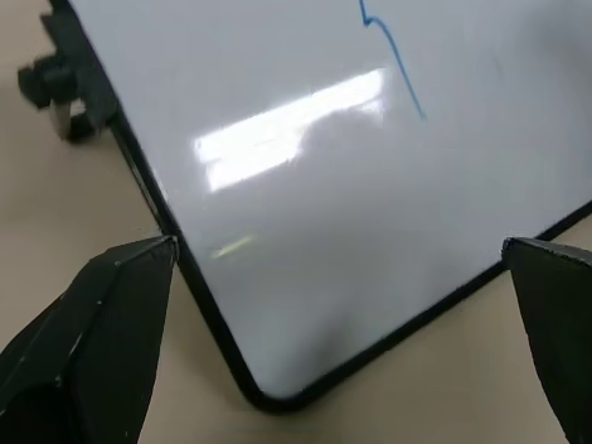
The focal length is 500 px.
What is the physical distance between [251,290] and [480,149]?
3.93 inches

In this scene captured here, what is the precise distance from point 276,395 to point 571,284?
0.303ft

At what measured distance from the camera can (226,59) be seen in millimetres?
154

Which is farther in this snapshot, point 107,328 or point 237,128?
point 237,128

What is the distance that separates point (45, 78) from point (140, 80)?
25 mm

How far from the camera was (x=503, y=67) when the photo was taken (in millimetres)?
190

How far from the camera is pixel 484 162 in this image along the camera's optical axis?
18.2 centimetres

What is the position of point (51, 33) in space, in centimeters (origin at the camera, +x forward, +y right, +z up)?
(13.7, -6.8, 5.2)

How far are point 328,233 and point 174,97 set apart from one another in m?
0.062

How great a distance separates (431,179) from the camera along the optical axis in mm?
173

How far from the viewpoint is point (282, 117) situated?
0.158 metres

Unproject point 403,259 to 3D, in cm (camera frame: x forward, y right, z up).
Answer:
(16.5, 3.6, -1.2)

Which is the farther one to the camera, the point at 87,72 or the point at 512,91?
the point at 512,91

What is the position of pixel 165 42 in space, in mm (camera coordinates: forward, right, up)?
(149, -39, 54)

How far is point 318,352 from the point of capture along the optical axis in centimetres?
15.2

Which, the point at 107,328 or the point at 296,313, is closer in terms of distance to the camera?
the point at 107,328

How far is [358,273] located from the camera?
0.160 meters

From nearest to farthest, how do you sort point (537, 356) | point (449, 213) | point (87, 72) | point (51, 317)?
point (51, 317), point (537, 356), point (87, 72), point (449, 213)

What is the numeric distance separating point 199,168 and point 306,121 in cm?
3.8

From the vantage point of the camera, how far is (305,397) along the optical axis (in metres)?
0.148

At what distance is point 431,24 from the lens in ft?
0.592

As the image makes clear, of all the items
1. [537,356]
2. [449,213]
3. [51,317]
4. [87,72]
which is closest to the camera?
[51,317]

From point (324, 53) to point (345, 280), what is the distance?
0.075 metres
